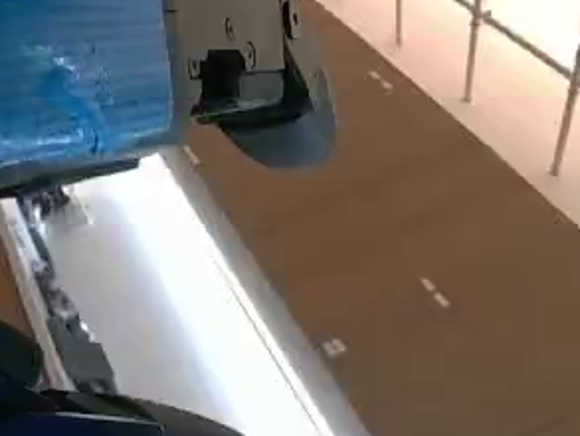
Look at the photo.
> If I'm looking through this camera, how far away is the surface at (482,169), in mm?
Roughly 2861 mm from the viewpoint.
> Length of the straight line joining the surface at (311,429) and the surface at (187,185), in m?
My estimate is 1.048 m.
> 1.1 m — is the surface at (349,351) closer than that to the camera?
nope
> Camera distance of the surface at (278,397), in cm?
About 234.1 cm.
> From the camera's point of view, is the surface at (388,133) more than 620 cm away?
nope
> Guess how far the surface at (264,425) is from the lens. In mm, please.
About 2281 mm.
